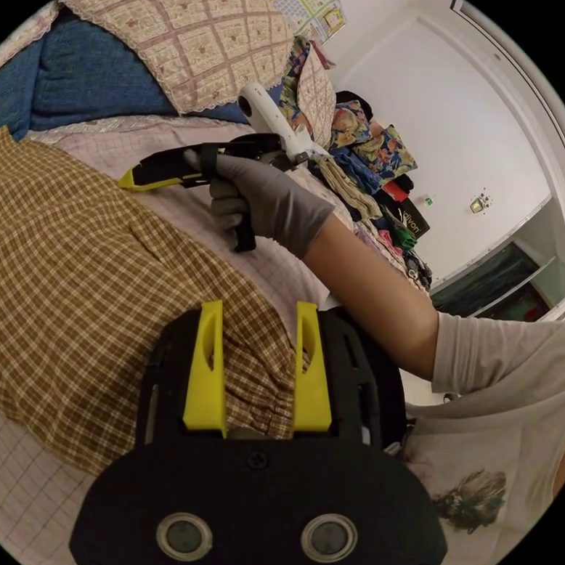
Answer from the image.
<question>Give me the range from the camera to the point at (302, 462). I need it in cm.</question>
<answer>4.3 centimeters</answer>
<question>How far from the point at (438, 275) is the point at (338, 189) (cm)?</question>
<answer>277.5 centimeters</answer>
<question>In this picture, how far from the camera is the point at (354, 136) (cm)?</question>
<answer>207.1 centimeters</answer>
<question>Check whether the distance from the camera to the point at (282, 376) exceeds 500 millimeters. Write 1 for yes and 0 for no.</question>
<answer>0</answer>
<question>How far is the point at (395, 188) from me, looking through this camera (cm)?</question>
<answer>234.9 centimeters</answer>
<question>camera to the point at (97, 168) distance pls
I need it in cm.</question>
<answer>27.2 centimeters</answer>
